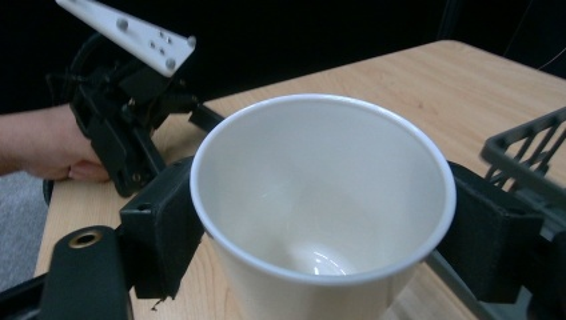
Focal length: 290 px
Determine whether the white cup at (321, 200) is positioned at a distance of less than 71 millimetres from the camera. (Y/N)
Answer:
N
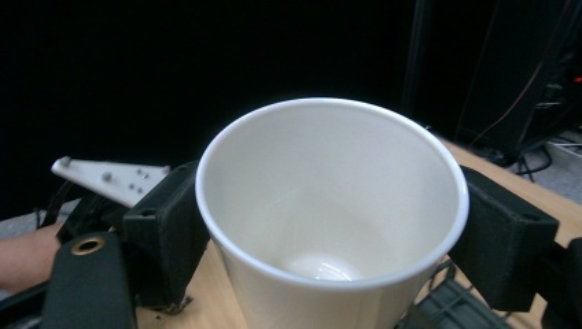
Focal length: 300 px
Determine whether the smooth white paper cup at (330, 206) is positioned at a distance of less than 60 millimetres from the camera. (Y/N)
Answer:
N
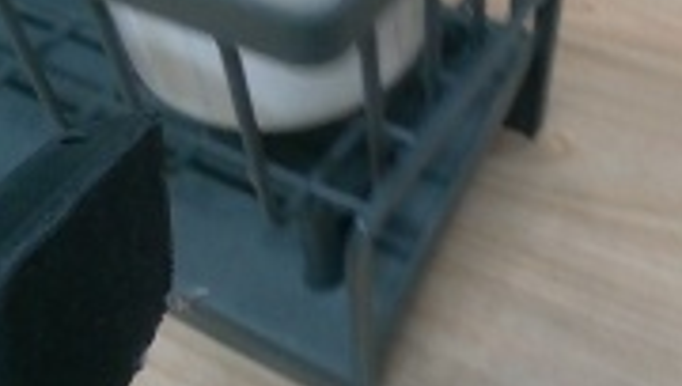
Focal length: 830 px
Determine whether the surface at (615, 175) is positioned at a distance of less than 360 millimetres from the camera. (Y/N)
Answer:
Y
